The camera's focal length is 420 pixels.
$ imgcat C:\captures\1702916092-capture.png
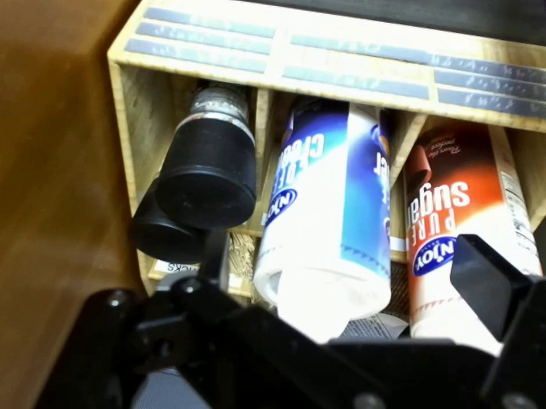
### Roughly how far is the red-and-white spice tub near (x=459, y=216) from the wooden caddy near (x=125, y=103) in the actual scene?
9.2 inches

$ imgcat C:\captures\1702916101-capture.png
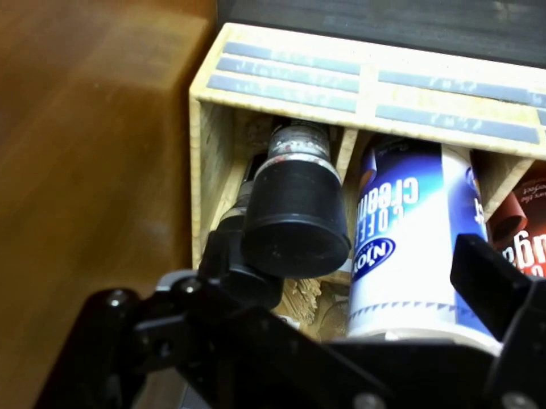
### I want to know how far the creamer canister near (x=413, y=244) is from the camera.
8.6 inches

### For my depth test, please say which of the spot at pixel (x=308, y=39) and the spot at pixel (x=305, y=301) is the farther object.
the spot at pixel (x=305, y=301)

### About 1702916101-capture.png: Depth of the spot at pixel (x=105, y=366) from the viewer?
3.3 inches

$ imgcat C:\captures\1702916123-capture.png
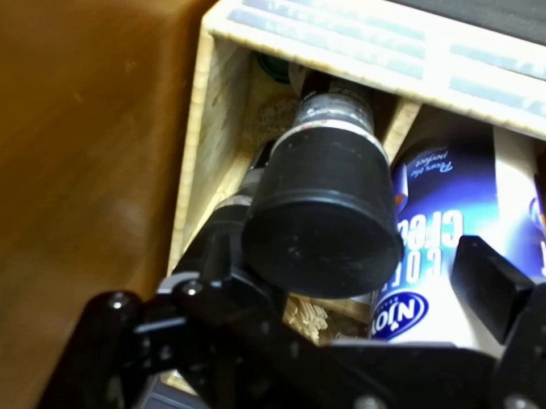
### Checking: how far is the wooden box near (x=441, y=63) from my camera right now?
7.6 inches

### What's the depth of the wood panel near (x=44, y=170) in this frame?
4.7 inches

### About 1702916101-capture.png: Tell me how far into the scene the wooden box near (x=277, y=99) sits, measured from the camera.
9.8 inches

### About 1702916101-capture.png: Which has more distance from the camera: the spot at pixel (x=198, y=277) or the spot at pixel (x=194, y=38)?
the spot at pixel (x=194, y=38)

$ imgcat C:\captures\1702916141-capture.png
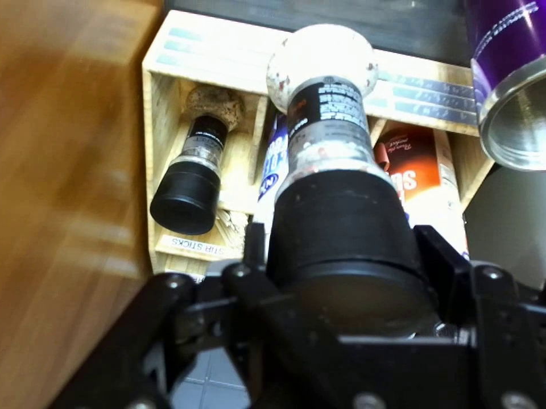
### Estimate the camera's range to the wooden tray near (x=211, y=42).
14.1 inches

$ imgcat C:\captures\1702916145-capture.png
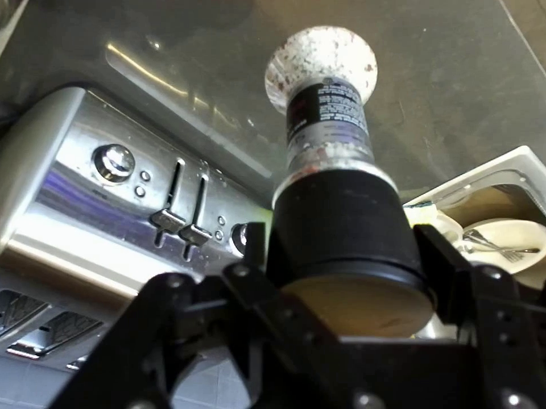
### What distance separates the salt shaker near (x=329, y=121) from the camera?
7.3 inches

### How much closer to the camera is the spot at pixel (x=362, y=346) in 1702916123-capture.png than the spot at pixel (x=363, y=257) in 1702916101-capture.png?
5.5 inches

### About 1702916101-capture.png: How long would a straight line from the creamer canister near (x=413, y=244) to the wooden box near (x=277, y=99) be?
4.5 inches

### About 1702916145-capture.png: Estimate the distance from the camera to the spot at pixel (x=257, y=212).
20.3 inches

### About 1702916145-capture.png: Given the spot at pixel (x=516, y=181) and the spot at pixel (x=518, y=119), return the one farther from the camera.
the spot at pixel (x=516, y=181)

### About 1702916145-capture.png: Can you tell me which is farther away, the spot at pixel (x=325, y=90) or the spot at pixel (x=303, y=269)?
the spot at pixel (x=325, y=90)

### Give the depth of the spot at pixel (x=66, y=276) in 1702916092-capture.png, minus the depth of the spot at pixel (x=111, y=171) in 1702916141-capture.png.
-2.2 inches

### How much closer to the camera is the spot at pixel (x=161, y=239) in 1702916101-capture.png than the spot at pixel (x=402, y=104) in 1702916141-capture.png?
2.6 inches

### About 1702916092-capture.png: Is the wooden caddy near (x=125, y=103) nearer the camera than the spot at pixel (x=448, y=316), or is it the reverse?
the spot at pixel (x=448, y=316)

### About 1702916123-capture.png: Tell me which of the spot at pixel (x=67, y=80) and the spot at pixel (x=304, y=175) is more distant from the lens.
the spot at pixel (x=304, y=175)

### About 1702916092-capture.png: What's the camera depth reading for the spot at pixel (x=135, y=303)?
4.2 inches

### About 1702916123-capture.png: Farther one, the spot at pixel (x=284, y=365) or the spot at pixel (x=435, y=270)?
the spot at pixel (x=435, y=270)

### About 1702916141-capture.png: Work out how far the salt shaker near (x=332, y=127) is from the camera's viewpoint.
7.0 inches

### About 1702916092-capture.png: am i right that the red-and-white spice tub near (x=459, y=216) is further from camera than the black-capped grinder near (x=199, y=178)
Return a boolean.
true

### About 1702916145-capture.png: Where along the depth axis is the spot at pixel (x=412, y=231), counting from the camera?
5.9 inches

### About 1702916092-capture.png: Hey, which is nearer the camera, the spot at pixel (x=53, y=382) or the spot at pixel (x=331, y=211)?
the spot at pixel (x=53, y=382)

